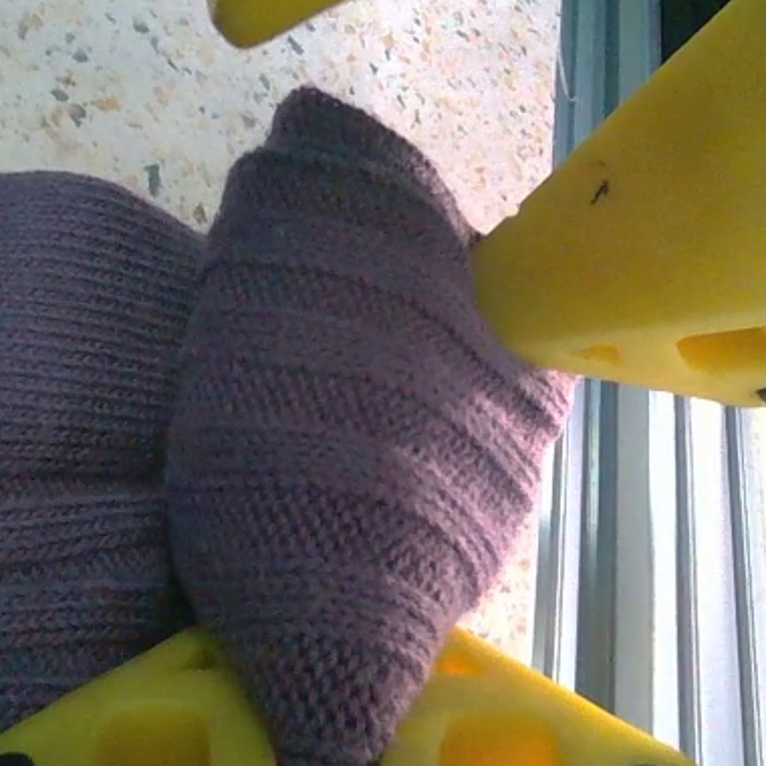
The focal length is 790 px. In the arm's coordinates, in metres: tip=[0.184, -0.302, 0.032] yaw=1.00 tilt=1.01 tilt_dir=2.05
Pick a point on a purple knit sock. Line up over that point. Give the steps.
Purple knit sock: pixel (359, 438)
Going straight down, the gripper lands at: (226, 674)
Offset right in the image ≈ -0.014 m, after correcting for the viewing angle (in raw pixels, the point is right of the landing spot)
Offset up in the image ≈ 0.020 m
Image right, in the arm's axes = (cos(yaw), sin(yaw)) = (cos(1.00), sin(1.00)) = (0.540, 0.841)
Image up, in the arm's axes = (-sin(yaw), cos(yaw)) = (-0.841, 0.540)
Move = offset right · image right + offset up · image up = -0.014 · (0.540, 0.841) + 0.020 · (-0.841, 0.540) = (-0.024, -0.001) m
Goal = tip + move = (0.184, -0.302) + (-0.024, -0.001) = (0.160, -0.303) m
Length of the move = √((-0.024)² + (-0.001)²) = 0.024 m
Lined up to begin with (within 0.02 m)? 0.024 ≥ 0.02, so no
